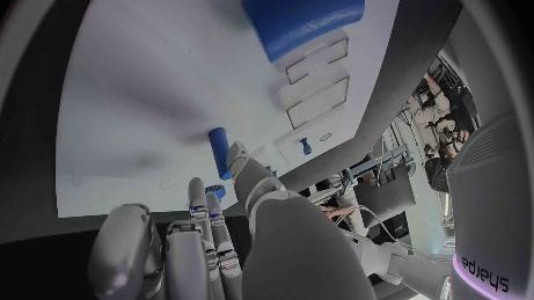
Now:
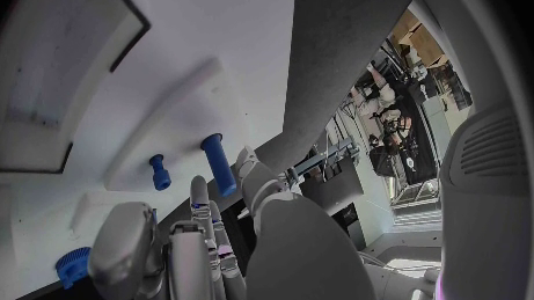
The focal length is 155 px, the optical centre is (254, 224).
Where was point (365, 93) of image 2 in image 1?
[421, 100]
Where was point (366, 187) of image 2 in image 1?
[419, 198]
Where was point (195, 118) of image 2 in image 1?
[325, 124]
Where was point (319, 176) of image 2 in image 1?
[372, 181]
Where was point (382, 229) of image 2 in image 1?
[433, 249]
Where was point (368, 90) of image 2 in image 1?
[425, 97]
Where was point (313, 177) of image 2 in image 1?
[366, 181]
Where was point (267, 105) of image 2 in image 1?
[351, 121]
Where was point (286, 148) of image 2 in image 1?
[352, 149]
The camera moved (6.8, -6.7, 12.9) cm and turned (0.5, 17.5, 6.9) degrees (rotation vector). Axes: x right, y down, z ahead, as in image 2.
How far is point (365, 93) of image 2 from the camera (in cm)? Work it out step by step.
Match in image 1: (421, 100)
Lens distortion: too large to triangulate
Depth by eye ≈ 160.7 cm
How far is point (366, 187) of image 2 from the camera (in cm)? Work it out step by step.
Match in image 1: (419, 198)
Lens distortion: too large to triangulate
Depth by eye ≈ 226.7 cm
